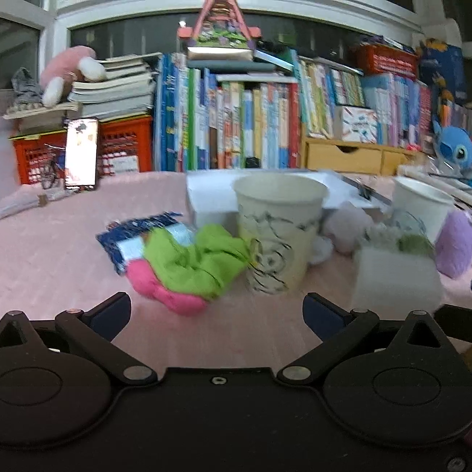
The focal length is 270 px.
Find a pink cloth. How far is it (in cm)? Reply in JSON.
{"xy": [140, 274], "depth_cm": 18.0}
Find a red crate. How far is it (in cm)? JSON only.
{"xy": [128, 135], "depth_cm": 55.9}
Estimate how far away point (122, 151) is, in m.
0.572
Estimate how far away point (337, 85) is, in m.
0.628
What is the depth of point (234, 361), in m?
0.157
